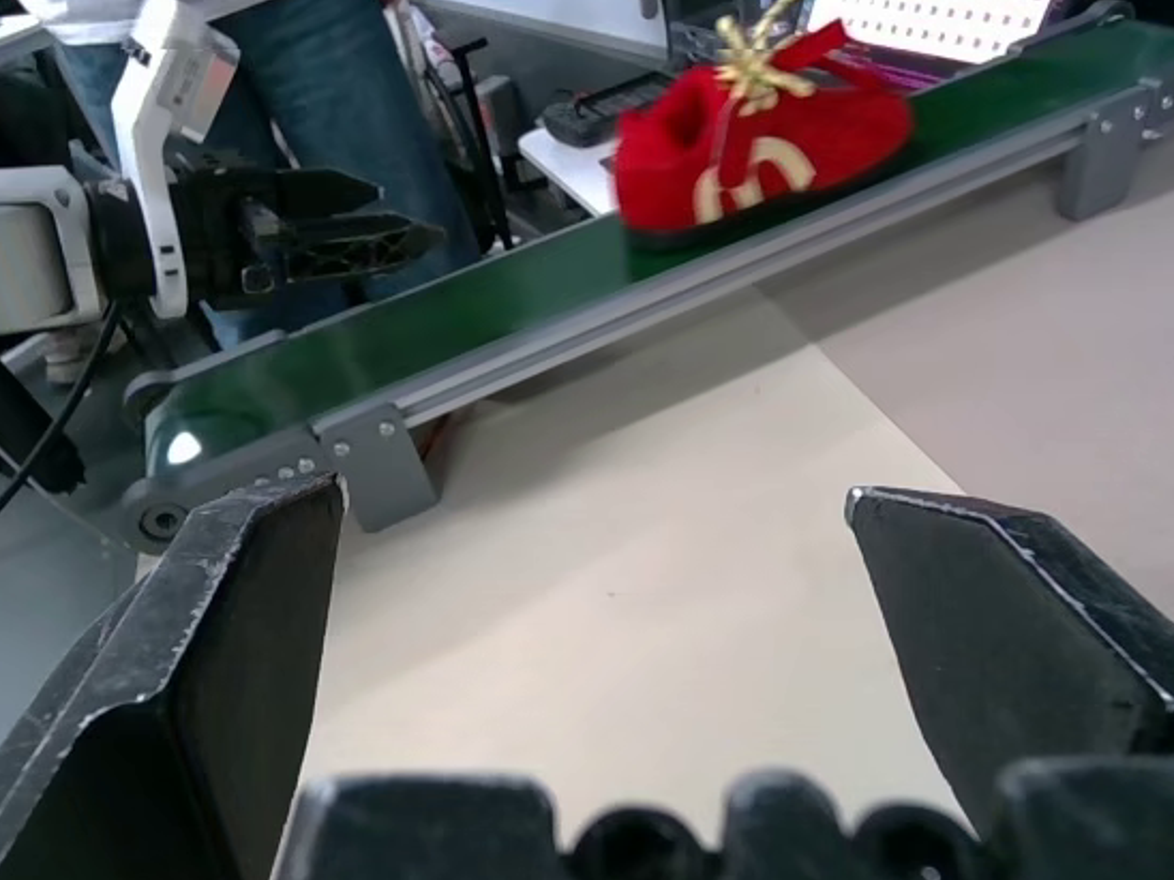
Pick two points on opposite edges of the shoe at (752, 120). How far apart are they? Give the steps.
True size ≈ 14.4 cm
Endpoints: (614, 184), (868, 68)
Size in the image = √((868 - 614)² + (184 - 68)²) = 279 px
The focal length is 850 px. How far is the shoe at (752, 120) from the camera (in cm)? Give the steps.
Depth = focal length · true size / size in the image = 850 · 14.4 / 279 = 43.9 cm
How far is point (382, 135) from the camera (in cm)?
87.3
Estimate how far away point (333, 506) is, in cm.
10.3
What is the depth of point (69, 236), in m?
0.350
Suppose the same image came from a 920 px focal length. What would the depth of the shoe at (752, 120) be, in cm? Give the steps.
Depth = focal length · true size / size in the image = 920 · 14.4 / 279 = 47.5 cm
